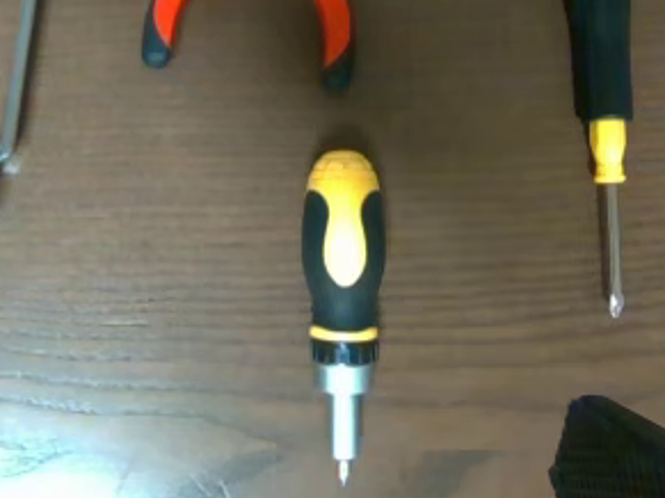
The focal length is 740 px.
> the depth at the spot at pixel (46, 435)?
Options: 8.7 cm | 18.5 cm | 27.0 cm | 12.7 cm
27.0 cm
> What's the z-distance of the spot at pixel (154, 334) from the camera?
Options: 264.6 cm | 124.8 cm | 27.8 cm | 58.9 cm
27.8 cm
> Estimate the distance from the camera to the spot at pixel (129, 394).
Options: 15.6 cm | 48.5 cm | 27.6 cm
27.6 cm
> Guess how far the spot at pixel (1, 145) is from the lens.
Options: 26.4 cm | 12.6 cm | 6.0 cm
26.4 cm
> Can you tell how far the spot at pixel (197, 437) is from the camera?
Options: 28.0 cm | 17.7 cm
28.0 cm
> How much is the distance from the spot at pixel (197, 437) to the spot at pixel (154, 334)?
Options: 8.2 cm | 4.1 cm | 1.1 cm | 2.1 cm
4.1 cm
> Next, the distance between the spot at pixel (129, 394) and the spot at pixel (501, 357).
Options: 24.3 cm | 14.2 cm | 8.3 cm
14.2 cm
